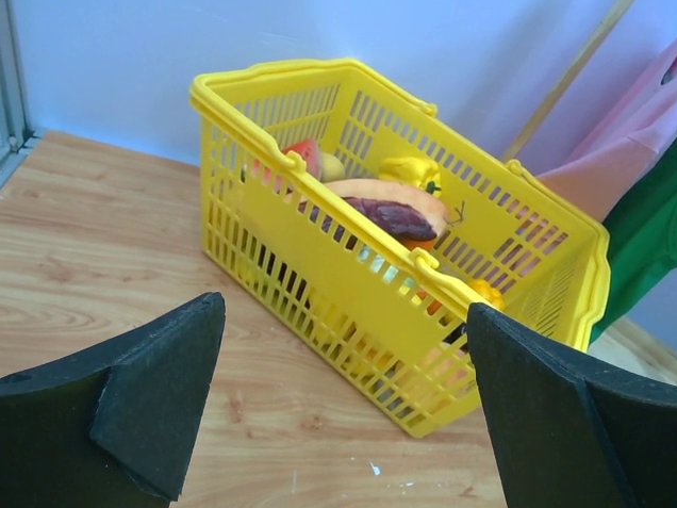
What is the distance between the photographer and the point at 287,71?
521 mm

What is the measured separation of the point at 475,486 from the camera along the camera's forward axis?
48.2 cm

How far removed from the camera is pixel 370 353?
0.458 m

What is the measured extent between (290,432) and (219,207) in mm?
271

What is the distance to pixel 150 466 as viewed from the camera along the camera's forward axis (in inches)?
3.87

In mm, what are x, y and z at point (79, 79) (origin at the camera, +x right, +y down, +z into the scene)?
(-388, -261, 623)

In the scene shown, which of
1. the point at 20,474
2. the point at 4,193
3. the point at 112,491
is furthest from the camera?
the point at 4,193

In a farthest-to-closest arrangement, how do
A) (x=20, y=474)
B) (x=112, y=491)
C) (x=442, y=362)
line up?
1. (x=442, y=362)
2. (x=112, y=491)
3. (x=20, y=474)

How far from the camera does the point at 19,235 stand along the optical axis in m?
0.503

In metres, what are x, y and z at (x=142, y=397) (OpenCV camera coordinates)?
(-0.044, 0.032, 0.093)

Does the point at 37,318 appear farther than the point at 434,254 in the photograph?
No

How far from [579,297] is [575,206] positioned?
0.629 feet

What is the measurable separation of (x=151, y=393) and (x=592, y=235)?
0.576 metres

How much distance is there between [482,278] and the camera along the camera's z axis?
25.24 inches

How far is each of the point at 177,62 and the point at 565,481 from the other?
69.5 centimetres

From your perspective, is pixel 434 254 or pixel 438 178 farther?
pixel 434 254

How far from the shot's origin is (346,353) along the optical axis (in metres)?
0.481

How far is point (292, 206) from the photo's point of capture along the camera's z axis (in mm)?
417

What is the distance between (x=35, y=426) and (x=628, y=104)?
2.120 feet

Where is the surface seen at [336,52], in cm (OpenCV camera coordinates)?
(-0.2, -30.7, 63.3)

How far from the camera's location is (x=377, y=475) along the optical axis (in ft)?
1.478

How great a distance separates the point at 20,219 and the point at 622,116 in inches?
29.99

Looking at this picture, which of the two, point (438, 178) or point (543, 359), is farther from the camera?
point (438, 178)
